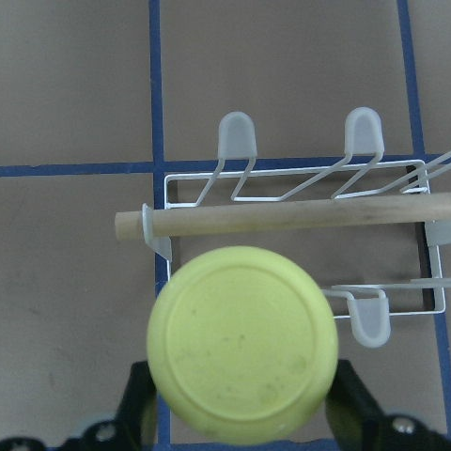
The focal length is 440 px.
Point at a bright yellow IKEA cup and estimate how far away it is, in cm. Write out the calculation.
Location: (241, 334)
Edge pixels: (147, 345), (337, 345)
Size in pixels = 337 - 147 = 190 px
Actual size: about 5.9 cm
Distance from the camera = focal length * actual size / size in pixels = 440 * 5.9 / 190 = 13.7 cm
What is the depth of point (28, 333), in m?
0.37
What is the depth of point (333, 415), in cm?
14.5
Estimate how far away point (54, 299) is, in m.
0.38
